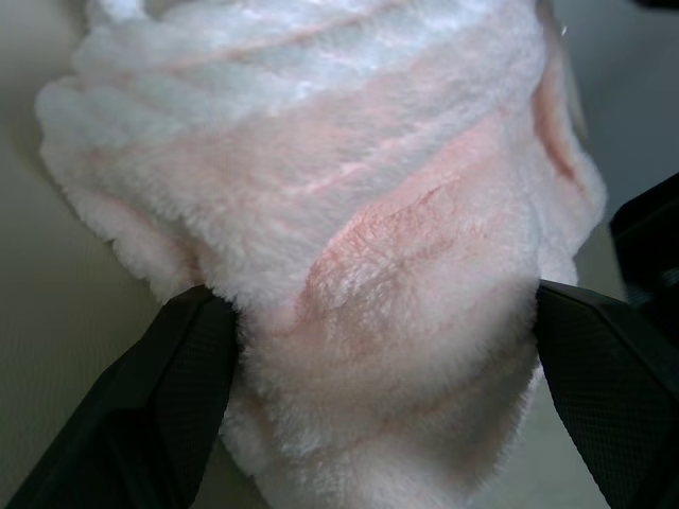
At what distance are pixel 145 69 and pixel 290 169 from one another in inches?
1.20

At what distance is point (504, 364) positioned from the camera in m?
0.088

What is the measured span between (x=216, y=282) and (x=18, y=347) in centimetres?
3.9

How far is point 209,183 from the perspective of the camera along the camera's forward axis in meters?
0.072

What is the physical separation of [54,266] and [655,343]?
109 mm

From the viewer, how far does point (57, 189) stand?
0.082m

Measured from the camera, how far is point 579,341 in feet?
0.256

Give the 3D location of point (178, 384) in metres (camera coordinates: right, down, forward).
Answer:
(-0.025, 0.020, 0.064)

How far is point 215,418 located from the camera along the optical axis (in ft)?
0.248

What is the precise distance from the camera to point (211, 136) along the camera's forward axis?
0.070 metres

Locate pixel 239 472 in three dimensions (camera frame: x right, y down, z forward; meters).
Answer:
(-0.020, 0.043, 0.083)

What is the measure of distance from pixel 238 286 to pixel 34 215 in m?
0.044

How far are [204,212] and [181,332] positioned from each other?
0.82 inches

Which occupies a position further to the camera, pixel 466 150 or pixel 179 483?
pixel 466 150

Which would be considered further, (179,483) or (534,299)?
(534,299)

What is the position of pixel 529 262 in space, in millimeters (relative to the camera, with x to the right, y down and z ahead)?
(41, 1, 90)

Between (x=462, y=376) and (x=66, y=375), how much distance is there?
0.076 m

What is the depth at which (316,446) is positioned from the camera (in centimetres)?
7.8

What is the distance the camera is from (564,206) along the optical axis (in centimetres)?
15.0

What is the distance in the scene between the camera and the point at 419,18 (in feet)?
0.259
